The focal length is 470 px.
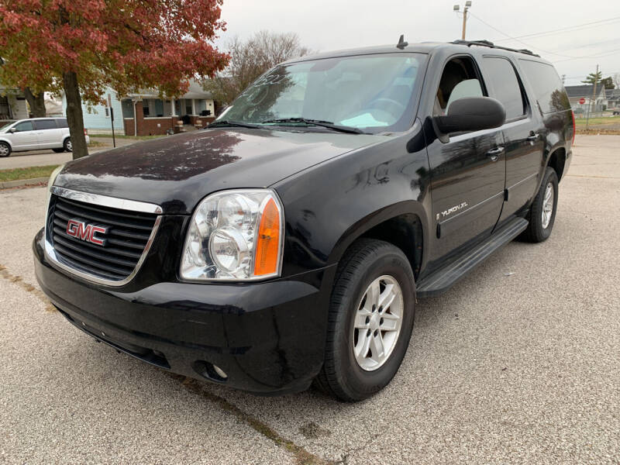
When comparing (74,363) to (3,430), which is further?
(74,363)

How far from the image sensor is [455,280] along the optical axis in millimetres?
3010

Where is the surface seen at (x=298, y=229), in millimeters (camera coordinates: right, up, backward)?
(-46, 14, -1928)

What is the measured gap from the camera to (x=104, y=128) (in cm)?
3425

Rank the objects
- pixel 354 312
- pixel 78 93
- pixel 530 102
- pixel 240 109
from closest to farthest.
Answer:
pixel 354 312, pixel 240 109, pixel 530 102, pixel 78 93

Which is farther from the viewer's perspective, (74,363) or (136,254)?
(74,363)

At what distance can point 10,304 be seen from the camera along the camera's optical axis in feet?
12.1

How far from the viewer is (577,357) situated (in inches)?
110

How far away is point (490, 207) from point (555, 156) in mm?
2154

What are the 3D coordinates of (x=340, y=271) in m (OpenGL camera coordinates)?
(0.14, -0.18, -2.15)

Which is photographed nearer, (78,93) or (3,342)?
(3,342)

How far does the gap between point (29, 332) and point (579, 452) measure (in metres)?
3.29

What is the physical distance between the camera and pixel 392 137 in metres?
2.57

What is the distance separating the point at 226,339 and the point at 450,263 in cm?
195

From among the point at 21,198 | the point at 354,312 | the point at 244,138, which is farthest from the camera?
the point at 21,198

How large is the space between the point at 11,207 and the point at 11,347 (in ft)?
18.5

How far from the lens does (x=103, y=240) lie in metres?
2.09

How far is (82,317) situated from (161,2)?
33.0ft

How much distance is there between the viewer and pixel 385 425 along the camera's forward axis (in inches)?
87.4

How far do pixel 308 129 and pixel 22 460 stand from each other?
220cm

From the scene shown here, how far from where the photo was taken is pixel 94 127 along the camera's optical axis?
115 feet

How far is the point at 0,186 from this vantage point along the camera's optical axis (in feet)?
33.0

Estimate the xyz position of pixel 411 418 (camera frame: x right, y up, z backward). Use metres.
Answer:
(0.48, -0.89, -2.25)
